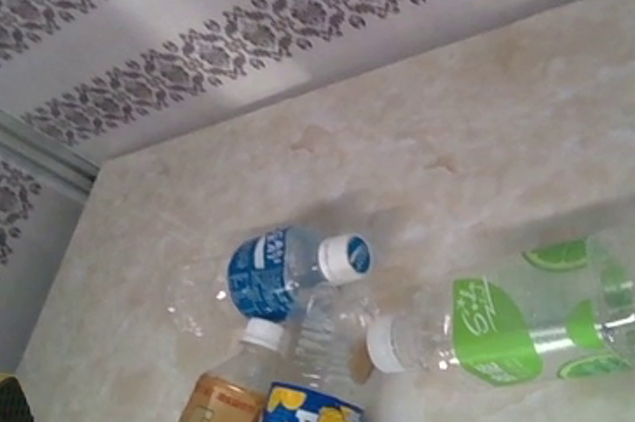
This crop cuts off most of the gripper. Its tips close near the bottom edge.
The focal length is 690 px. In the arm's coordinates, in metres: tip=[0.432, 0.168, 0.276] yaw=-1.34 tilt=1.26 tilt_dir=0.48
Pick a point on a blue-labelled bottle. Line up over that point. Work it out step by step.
Blue-labelled bottle: pixel (276, 267)
Going straight down, the gripper lands: below the image
Error right in the image ≈ -0.223 m
Error up in the image ≈ 0.204 m
Image right, in the arm's axes = (cos(yaw), sin(yaw)) = (cos(-1.34), sin(-1.34)) = (0.229, -0.973)
Image up, in the arm's axes = (-sin(yaw), cos(yaw)) = (0.973, 0.229)
Move = error right × image right + error up × image up = -0.223 × (0.229, -0.973) + 0.204 × (0.973, 0.229) = (0.147, 0.264) m
Target = tip + move = (0.432, 0.168) + (0.147, 0.264) = (0.579, 0.432) m
Length of the move = √(0.147² + 0.264²) = 0.302 m
Lined up before the move (within 0.02 m)? 0.302 ≥ 0.02, so no
